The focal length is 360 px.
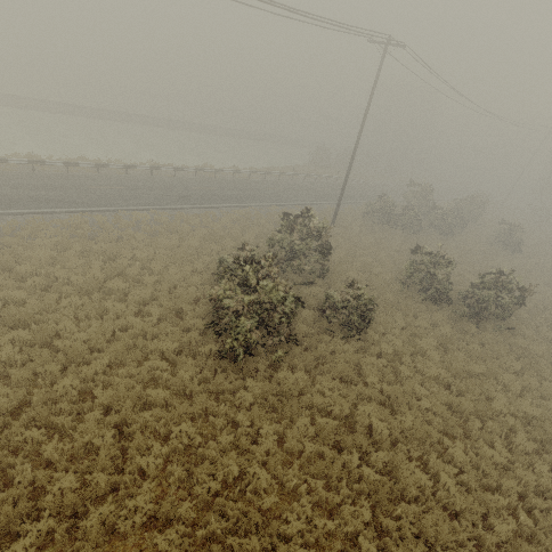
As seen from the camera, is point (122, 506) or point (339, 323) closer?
point (122, 506)

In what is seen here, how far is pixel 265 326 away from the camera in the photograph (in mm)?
12314

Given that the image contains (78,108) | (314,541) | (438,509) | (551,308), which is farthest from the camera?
(78,108)

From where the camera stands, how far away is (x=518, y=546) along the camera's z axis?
7.28 m

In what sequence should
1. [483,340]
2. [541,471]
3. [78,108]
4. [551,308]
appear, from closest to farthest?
[541,471]
[483,340]
[551,308]
[78,108]

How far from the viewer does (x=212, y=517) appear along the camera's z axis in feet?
23.1

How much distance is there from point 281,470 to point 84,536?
4.14 metres

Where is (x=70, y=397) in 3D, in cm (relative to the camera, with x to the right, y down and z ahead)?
(-522, 312, 937)

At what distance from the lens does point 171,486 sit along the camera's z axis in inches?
311

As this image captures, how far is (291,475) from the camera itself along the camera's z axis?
8259 millimetres

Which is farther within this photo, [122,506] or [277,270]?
[277,270]

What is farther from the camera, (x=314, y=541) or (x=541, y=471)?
(x=541, y=471)

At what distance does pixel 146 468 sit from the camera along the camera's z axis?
7.94 metres

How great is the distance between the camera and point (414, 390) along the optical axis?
12180 mm

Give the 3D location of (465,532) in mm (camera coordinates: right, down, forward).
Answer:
(4494, 6050, 7861)

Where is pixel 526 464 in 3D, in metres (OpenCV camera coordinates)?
(7.43, 5.59, 9.93)

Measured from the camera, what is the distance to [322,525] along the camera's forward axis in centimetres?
732

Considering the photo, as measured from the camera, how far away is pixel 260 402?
10.5 m

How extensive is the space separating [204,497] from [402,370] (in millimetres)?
7953

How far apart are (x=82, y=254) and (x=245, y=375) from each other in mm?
10088

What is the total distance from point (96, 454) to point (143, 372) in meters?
2.54
